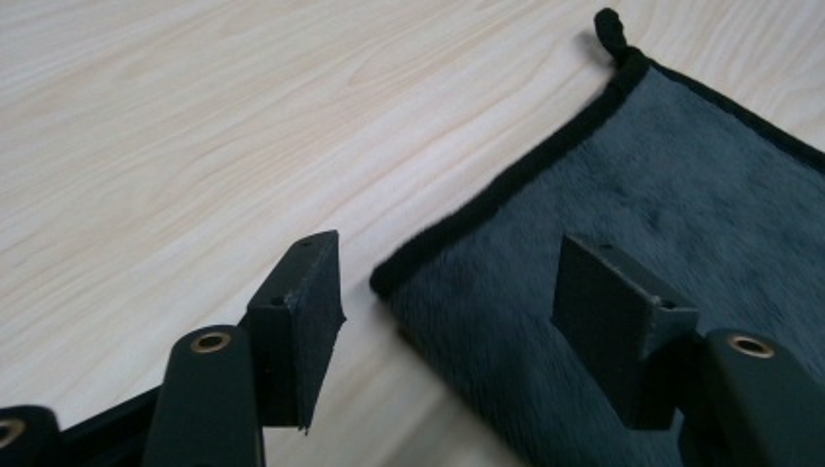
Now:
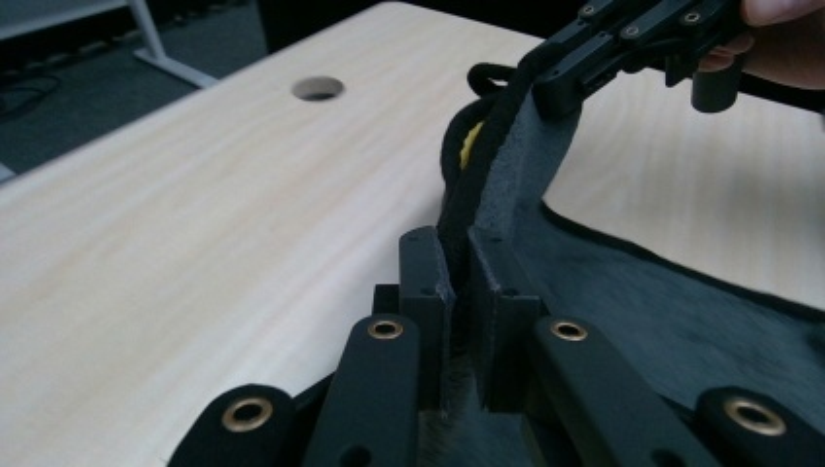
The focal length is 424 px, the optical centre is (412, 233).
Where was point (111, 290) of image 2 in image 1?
[137, 129]
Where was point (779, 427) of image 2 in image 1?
on the gripper
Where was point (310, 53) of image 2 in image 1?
out of view
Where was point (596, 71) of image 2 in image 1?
moved
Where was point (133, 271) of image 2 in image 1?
[168, 109]
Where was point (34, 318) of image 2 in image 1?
[35, 145]
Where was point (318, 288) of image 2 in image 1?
[413, 173]
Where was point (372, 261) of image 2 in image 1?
[491, 151]
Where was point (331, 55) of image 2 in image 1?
out of view
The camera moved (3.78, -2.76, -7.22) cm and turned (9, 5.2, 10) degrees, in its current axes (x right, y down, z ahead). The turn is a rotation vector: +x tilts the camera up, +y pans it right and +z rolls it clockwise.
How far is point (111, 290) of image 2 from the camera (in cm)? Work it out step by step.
Match in image 1: (137, 129)
Lens distortion: small
With the camera's turn undone = (137, 129) rotated by (-9, -5.2, -10) degrees = (75, 247)
Disparity in y = 247 − 290 = -43 px
Pixels from centre = 247 − 233 = 14 px
Depth = (focal length × move down − pixels from centre × move ahead) / disparity = (424 × (-2.76) − 14 × (-7.22)) / (-43) = (-1170.24 − (-101.08)) / (-43) = -1069.16 / (-43) = 24.9 cm
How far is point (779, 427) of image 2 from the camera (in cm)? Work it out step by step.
Match in image 1: it moves with the camera, so can't triangulate
Estimated depth ≈ 5.3 cm
